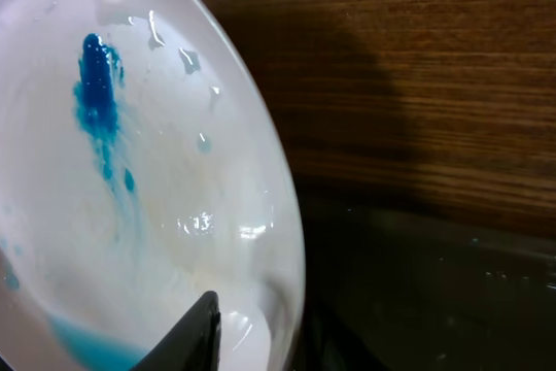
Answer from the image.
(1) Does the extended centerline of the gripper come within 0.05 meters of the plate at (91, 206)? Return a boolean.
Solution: false
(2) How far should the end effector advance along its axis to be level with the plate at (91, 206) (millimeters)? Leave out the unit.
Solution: 42
